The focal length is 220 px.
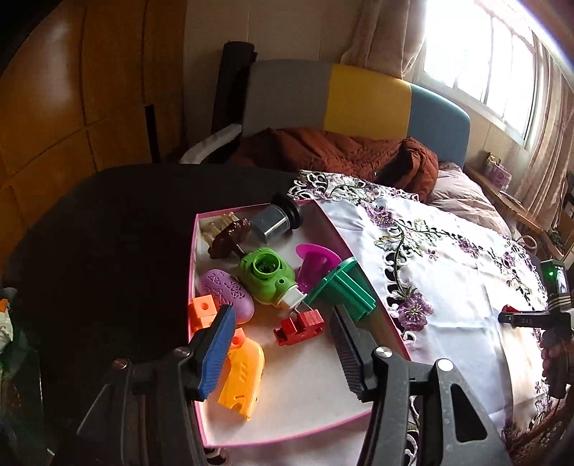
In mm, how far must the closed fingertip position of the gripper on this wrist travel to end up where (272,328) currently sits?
95

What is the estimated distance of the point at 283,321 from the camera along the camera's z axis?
0.623 feet

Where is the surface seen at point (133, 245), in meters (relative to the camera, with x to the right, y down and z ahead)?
(-0.234, -0.009, 0.291)

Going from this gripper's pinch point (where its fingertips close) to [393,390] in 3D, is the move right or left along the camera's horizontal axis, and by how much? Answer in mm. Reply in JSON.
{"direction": "right", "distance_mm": 36}

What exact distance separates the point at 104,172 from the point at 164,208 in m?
0.41

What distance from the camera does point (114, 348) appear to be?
0.17 metres

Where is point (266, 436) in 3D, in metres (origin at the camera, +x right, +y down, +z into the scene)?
(-0.013, 0.155, 0.135)

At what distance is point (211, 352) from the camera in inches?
3.07

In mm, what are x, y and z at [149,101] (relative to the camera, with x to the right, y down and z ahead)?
(-671, -749, 771)

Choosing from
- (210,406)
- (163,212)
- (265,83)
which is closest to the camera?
(210,406)

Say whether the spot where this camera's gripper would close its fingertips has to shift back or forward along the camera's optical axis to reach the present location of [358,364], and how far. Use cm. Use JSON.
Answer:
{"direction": "back", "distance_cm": 5.9}

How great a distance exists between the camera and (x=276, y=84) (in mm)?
778

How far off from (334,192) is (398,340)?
317 mm

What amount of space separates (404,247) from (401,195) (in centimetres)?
21.8

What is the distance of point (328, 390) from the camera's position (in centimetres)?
16.9

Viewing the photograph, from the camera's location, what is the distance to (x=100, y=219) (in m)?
0.33

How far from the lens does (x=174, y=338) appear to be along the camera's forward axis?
0.20 meters

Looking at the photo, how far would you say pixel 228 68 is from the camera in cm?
79.8

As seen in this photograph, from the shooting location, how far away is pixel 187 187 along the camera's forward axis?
0.42 meters

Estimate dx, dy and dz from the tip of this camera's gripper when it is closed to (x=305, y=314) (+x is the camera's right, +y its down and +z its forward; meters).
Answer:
(0.022, 0.023, 0.062)

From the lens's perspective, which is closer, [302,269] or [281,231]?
[302,269]

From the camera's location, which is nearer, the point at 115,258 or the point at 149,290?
the point at 149,290

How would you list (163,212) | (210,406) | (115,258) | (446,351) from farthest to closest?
(163,212), (115,258), (446,351), (210,406)

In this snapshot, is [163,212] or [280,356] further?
[163,212]

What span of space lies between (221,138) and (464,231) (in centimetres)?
85.6

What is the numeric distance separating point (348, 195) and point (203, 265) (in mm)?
312

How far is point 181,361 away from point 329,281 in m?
0.17
